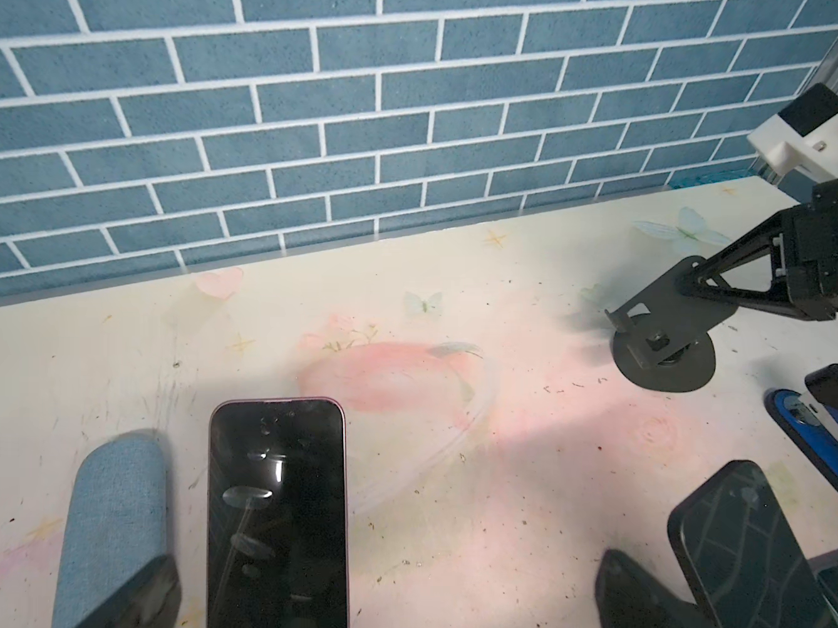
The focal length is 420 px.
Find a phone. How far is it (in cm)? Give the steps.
Pixel: (277, 444)
Edges: (208, 532), (346, 532)
Apparent size = 346 - 208 = 138 px
Real size ≈ 7.0 cm
Distance from the camera = focal length · real size / apparent size = 420 · 7.0 / 138 = 21.3 cm
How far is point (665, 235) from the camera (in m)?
0.542
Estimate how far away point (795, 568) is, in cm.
20.7
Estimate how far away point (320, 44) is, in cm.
39.4
